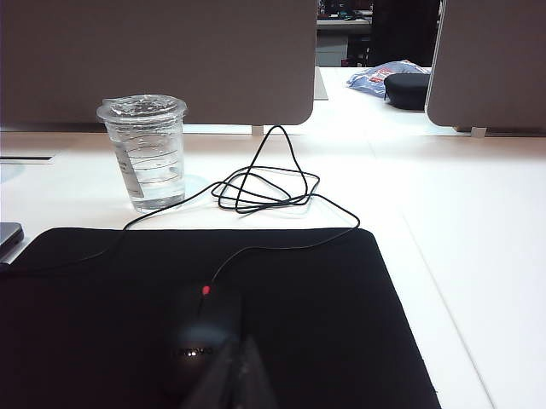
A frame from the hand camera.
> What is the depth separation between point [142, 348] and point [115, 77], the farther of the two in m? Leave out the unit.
0.387
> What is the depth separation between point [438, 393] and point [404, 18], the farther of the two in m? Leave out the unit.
2.535
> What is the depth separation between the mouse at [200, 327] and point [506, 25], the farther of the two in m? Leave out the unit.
0.340
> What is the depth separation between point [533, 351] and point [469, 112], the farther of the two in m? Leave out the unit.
0.396
